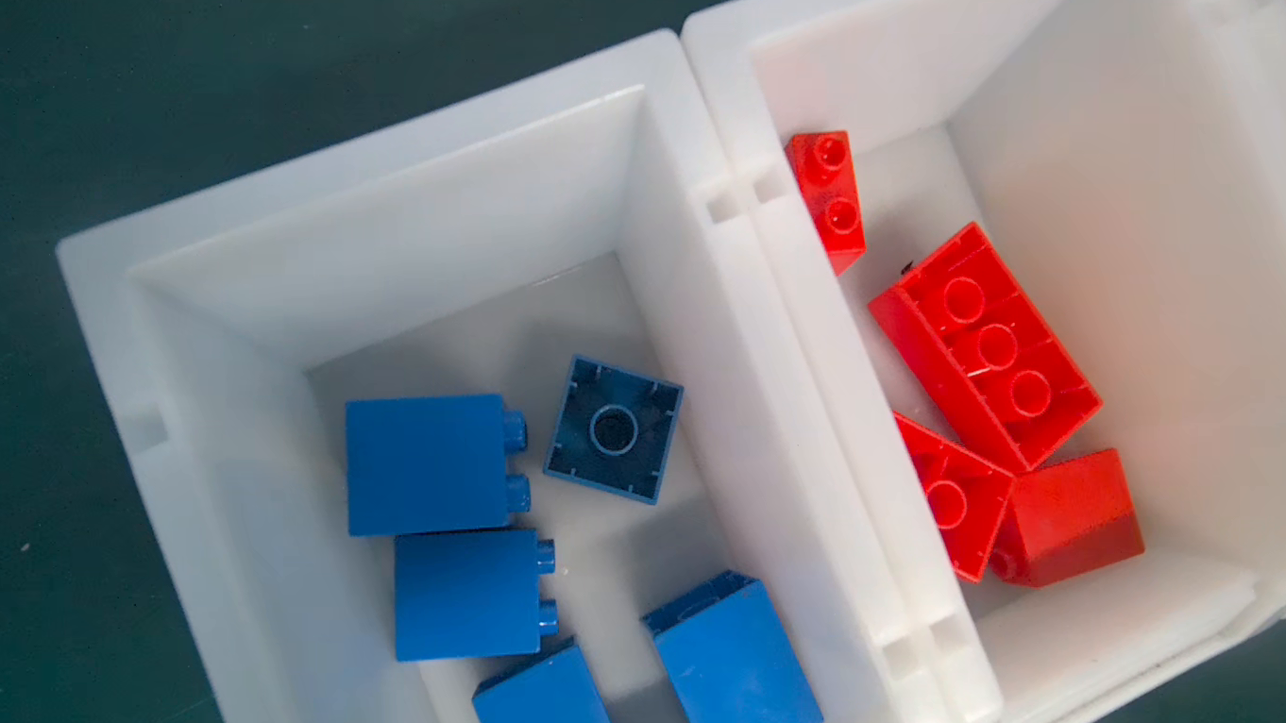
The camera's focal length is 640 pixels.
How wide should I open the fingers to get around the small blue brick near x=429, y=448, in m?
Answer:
approx. 0.04 m
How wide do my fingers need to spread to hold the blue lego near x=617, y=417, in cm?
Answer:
approx. 3 cm
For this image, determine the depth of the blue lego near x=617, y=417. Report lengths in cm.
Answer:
approx. 18 cm
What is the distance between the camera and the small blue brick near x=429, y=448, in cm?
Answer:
approx. 16 cm
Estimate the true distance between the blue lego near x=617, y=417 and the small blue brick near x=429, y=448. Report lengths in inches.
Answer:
approx. 2 in
